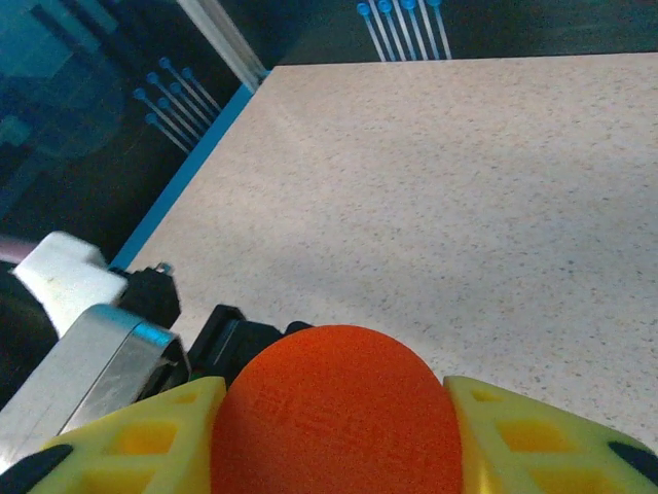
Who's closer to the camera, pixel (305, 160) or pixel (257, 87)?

pixel (305, 160)

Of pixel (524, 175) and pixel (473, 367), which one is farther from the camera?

pixel (524, 175)

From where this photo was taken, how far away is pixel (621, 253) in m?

0.329

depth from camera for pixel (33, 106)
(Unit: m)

0.585

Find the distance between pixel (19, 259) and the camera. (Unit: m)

0.116

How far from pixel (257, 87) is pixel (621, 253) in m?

0.714

